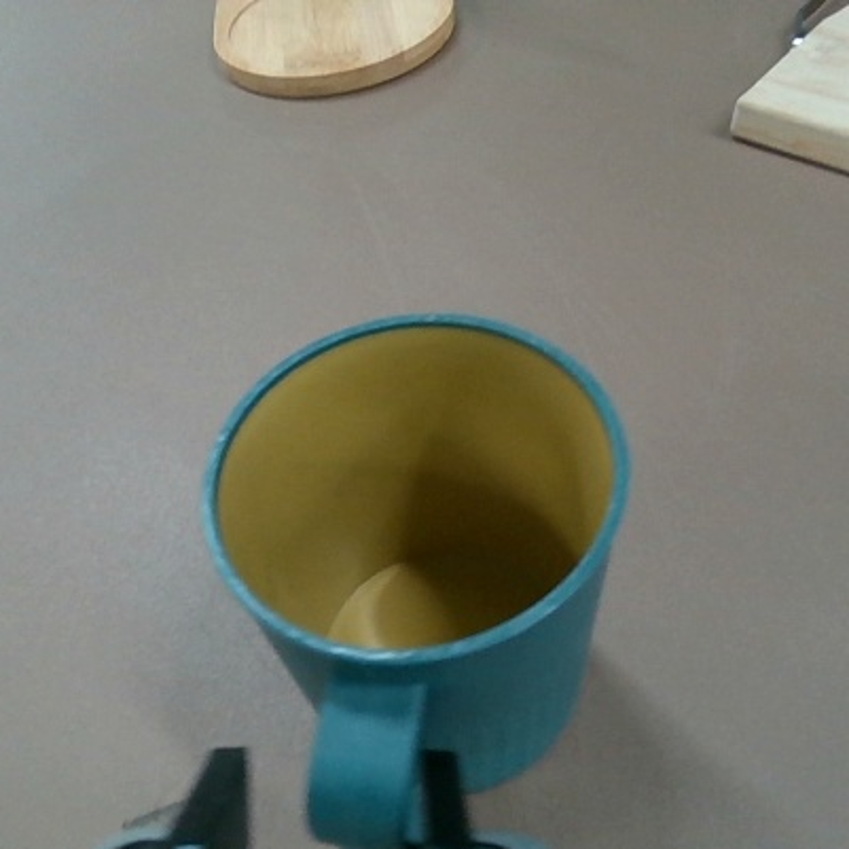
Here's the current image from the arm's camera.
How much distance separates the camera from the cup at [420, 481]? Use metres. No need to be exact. 0.22 metres
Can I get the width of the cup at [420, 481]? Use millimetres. 67 millimetres
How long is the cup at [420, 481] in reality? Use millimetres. 115 millimetres
